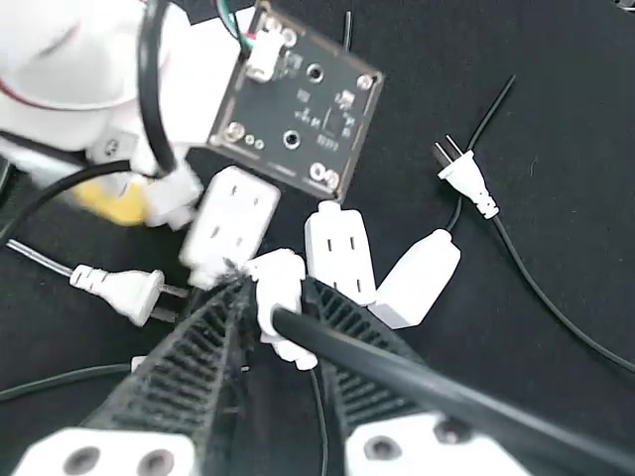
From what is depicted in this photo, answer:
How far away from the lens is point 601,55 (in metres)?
0.317

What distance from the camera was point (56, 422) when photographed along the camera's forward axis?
19.7 centimetres

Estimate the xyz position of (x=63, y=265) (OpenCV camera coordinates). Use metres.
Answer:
(-0.118, 0.016, 0.214)

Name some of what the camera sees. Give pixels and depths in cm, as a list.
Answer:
- white plug [268, 292]: 12.5 cm

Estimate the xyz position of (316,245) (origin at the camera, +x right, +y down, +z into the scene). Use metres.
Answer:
(0.002, 0.007, 0.222)

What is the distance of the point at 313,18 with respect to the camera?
28.0cm

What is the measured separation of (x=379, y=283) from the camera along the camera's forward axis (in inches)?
9.49

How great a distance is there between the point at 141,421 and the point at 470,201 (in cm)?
22.7

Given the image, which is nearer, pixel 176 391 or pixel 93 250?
pixel 176 391

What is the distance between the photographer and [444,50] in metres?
0.292

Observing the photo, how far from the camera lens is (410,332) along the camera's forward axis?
23.7cm

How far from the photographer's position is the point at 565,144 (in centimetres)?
29.0

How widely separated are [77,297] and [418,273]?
0.533ft

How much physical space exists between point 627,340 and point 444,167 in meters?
0.145

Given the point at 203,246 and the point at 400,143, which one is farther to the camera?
the point at 400,143

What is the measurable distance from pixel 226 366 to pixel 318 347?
0.020 m

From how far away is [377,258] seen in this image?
0.245 m

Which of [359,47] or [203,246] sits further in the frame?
[359,47]
